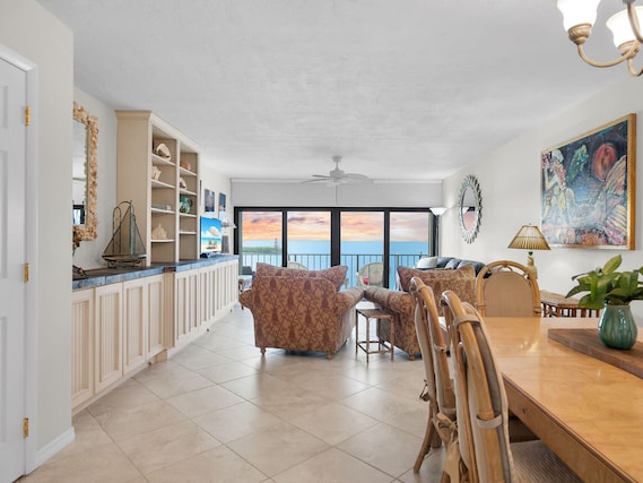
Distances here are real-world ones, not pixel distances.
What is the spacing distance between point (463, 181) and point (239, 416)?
218 inches

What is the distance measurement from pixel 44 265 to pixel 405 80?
2777 mm

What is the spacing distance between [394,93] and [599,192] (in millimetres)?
1933

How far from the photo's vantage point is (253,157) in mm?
6127

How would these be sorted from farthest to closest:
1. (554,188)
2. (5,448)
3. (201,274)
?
1. (201,274)
2. (554,188)
3. (5,448)

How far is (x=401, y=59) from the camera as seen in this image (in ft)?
8.97

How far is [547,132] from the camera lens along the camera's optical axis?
4.07m

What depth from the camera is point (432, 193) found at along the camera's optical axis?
825cm

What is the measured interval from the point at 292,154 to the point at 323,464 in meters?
4.56

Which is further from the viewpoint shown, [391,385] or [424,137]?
[424,137]

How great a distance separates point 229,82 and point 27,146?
163 centimetres

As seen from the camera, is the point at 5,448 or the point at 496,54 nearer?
the point at 5,448

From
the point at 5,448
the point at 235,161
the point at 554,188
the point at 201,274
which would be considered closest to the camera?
the point at 5,448

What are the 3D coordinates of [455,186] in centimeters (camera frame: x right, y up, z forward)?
(257, 106, 728)

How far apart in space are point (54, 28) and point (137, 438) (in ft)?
7.89

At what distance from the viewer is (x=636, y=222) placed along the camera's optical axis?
2.83 meters

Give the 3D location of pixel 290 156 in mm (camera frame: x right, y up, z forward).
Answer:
(-469, 1315, 5994)

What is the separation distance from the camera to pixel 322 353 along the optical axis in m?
4.14

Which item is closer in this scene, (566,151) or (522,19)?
(522,19)

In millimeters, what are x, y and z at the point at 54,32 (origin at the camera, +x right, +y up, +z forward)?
(-1484, 1165, 2194)

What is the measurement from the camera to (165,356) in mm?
3948

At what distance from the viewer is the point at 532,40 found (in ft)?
7.98

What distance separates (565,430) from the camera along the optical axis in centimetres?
91
